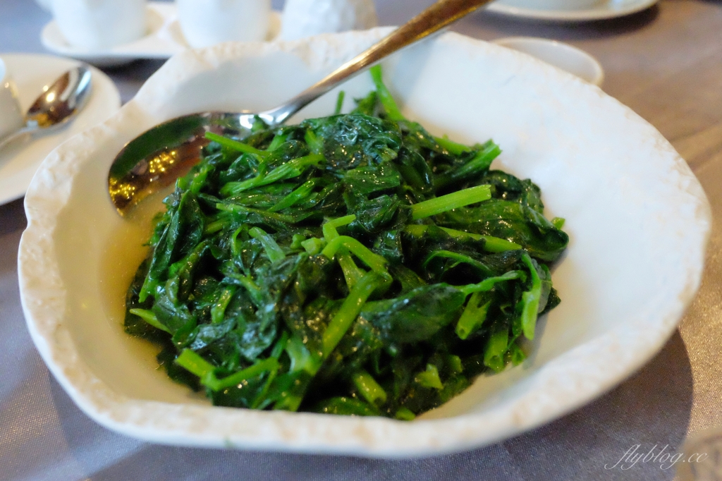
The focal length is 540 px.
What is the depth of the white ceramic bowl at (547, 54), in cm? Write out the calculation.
Edges: (495, 39), (602, 83)
Actual span ≈ 8.5 cm
Span in pixels = √((602 - 495)² + (83 - 39)²) = 116 px
Depth = focal length · actual span / span in pixels = 540 · 8.5 / 116 = 39.6 cm
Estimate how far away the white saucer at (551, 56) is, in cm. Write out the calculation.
Edges: (495, 39), (601, 83)
Actual span ≈ 8.5 cm
Span in pixels = √((601 - 495)² + (83 - 39)²) = 115 px
Depth = focal length · actual span / span in pixels = 540 · 8.5 / 115 = 39.9 cm
